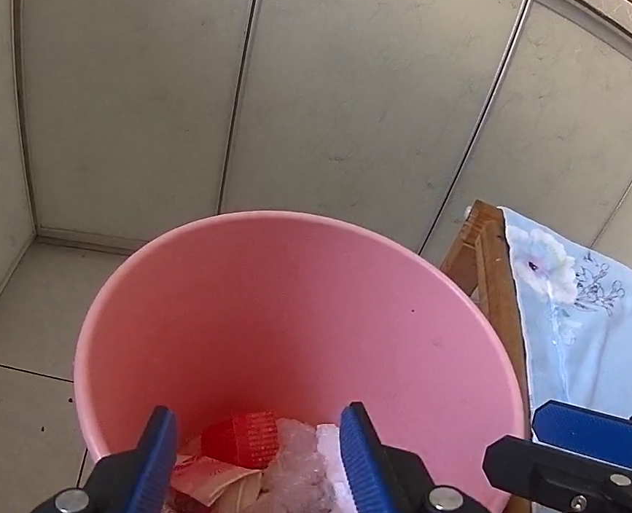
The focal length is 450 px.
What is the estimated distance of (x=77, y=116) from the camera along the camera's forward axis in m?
0.66

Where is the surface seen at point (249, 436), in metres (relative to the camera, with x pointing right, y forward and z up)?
(-0.051, 0.334, -0.143)

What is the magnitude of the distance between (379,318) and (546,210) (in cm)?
68.2

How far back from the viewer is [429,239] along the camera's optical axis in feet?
2.83

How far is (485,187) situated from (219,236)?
2.144ft

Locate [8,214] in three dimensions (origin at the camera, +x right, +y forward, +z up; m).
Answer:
(-0.540, 0.662, 0.089)

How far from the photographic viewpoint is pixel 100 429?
0.15 metres

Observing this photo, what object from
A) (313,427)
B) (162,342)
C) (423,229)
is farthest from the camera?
(423,229)

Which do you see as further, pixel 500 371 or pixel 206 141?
pixel 206 141

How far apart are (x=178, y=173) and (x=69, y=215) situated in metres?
0.25

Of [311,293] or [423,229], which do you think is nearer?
[311,293]

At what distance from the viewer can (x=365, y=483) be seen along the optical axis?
0.09 meters

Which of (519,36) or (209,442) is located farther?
(519,36)

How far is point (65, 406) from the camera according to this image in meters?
0.59

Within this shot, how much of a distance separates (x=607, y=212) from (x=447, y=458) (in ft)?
2.72

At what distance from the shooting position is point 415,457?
94 mm

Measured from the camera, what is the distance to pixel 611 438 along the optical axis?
0.14m

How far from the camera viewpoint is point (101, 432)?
146mm

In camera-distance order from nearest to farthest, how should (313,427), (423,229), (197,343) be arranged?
(197,343)
(313,427)
(423,229)

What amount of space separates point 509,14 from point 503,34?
0.04 meters

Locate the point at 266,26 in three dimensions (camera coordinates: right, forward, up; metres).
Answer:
(-0.063, 0.598, 0.340)

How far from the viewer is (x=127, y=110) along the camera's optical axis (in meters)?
0.67

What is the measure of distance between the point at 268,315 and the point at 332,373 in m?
0.07
